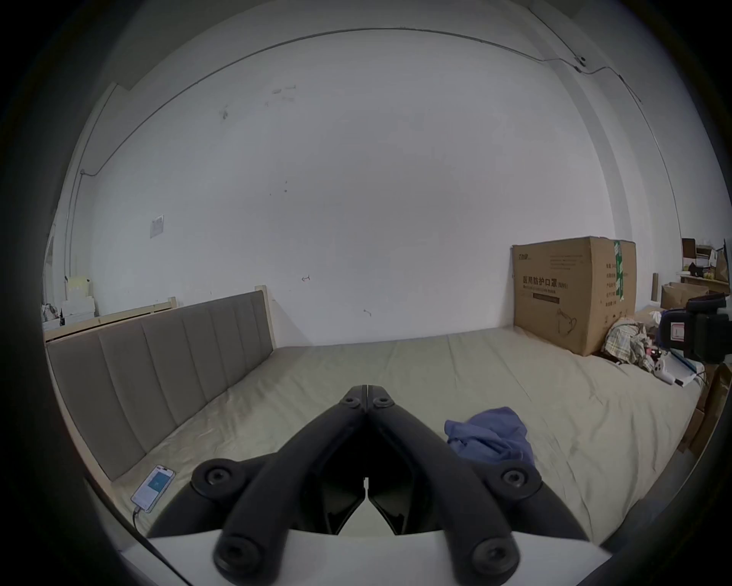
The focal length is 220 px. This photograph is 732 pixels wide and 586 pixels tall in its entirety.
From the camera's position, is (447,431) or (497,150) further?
(497,150)

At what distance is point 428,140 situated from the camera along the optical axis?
1.077 metres

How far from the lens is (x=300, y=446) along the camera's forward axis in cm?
5.9

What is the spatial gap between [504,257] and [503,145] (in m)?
0.787

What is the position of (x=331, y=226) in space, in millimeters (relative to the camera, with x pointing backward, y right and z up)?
(-1176, -197, 381)

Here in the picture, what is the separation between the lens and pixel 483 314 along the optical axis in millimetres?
1193

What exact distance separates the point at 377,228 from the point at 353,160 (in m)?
0.447

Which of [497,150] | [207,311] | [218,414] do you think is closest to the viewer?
[218,414]

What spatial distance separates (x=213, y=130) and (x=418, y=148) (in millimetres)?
1622

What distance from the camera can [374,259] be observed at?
46.78 inches

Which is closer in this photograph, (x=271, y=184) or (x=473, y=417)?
(x=473, y=417)

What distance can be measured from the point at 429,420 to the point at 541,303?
35.45 inches

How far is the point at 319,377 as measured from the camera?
817 millimetres

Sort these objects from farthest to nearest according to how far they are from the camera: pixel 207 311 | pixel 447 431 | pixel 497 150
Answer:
pixel 497 150
pixel 207 311
pixel 447 431

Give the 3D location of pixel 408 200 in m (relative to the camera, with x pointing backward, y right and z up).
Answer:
(-1.137, 0.241, 0.530)

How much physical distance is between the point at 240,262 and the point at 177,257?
0.657 meters

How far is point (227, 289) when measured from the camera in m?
1.245

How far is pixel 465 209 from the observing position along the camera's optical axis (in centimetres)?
112.3

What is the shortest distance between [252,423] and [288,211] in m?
1.106

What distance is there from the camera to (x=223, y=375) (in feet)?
2.347

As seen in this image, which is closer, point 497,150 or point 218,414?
point 218,414

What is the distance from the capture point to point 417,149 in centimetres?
109.1

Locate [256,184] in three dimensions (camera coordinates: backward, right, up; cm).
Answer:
(-116.2, -70.4, 69.9)
